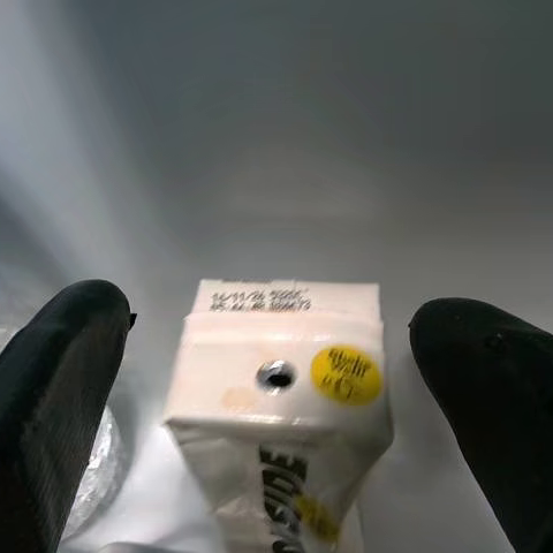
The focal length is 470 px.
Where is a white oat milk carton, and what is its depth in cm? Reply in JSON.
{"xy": [278, 414], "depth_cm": 7.7}
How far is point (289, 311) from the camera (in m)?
0.092
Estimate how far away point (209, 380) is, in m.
0.083
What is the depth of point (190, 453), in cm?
8.8
